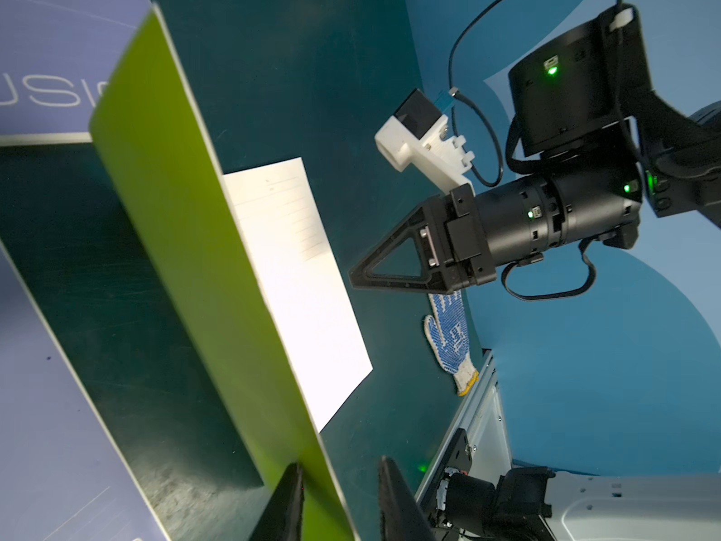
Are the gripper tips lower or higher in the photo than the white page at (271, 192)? lower
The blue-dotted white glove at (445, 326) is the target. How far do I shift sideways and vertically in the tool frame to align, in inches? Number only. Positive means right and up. +6.3, -6.9
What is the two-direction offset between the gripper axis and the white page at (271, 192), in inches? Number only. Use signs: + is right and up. -2.3, +1.6
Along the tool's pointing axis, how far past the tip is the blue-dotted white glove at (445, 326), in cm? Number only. 33.1
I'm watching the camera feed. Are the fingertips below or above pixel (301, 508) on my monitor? above
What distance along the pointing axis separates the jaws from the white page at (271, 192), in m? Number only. 0.189
